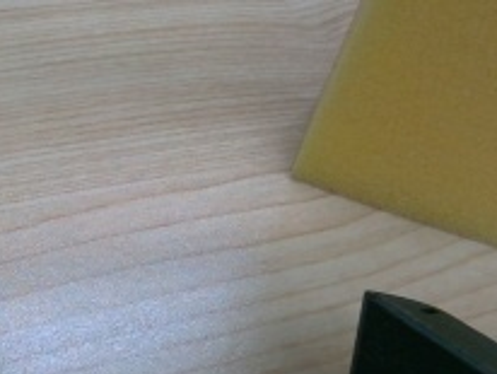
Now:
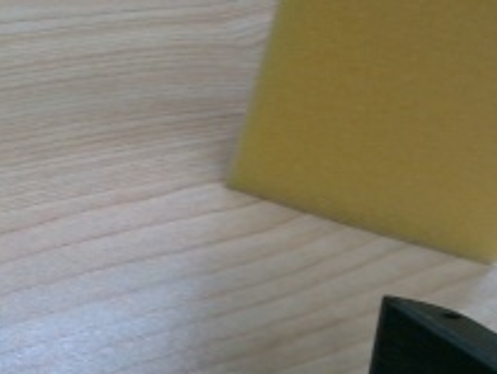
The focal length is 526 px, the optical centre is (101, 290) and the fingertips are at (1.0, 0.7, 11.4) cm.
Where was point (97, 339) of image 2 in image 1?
[150, 338]
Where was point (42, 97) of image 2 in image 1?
[90, 74]
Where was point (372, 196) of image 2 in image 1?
[460, 194]
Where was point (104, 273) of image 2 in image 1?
[158, 268]
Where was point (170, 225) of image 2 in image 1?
[230, 217]
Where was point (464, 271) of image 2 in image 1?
out of view
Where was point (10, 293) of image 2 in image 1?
[56, 285]
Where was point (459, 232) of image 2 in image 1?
out of view
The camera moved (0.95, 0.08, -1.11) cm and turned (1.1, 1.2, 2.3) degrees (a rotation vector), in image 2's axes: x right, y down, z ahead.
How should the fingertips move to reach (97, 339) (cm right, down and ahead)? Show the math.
Match in image 1: (150, 338)
Lens distortion: small
Corrected for the turn = (150, 338) rotated by (-1.1, -1.2, -2.3) degrees = (141, 346)
Shift in x = 141 − 97 = 44 px
Pixels from centre = 141 − 101 = 40 px
Depth = (focal length × move right − pixels from centre × move ahead) / shift = (526 × 0.95 − 40 × (-1.11)) / 44 = (499.7 − (-44.4)) / 44 = 544.1 / 44 = 12.4 cm
Right of the camera = (x − centre x) × depth / focal length = (97 − 101) × 12.4 / 526 = -0.1 cm
Down from the camera = (y − centre y) × depth / focal length = (339 − 290) × 12.4 / 526 = 1.2 cm
From the fingertips = (right, down, depth) − fingertips = (-0.1, 1.2, 12.4) − (1.0, 0.7, 11.4) = (-1.1, 0.5, 1.0) cm
Is that point where the fingertips would close? maybe
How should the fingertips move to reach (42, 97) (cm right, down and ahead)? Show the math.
Match in image 1: (90, 74)
Lens distortion: small
Corrected for the turn = (90, 74) rotated by (-1.1, -1.2, -2.3) degrees = (71, 86)
Shift in x = 71 − 42 = 29 px
Pixels from centre = 71 − 101 = -30 px
Depth = (focal length × move right − pixels from centre × move ahead) / shift = (526 × 0.95 − (-30) × (-1.11)) / 29 = (499.7 − 33.3) / 29 = 466.4 / 29 = 16.1 cm
Right of the camera = (x − centre x) × depth / focal length = (42 − 101) × 16.1 / 526 = -1.8 cm
Down from the camera = (y − centre y) × depth / focal length = (97 − 290) × 16.1 / 526 = -5.9 cm
From the fingertips = (right, down, depth) − fingertips = (-1.8, -5.9, 16.1) − (1.0, 0.7, 11.4) = (-2.8, -6.6, 4.7) cm
Is that point where the fingertips would close? no
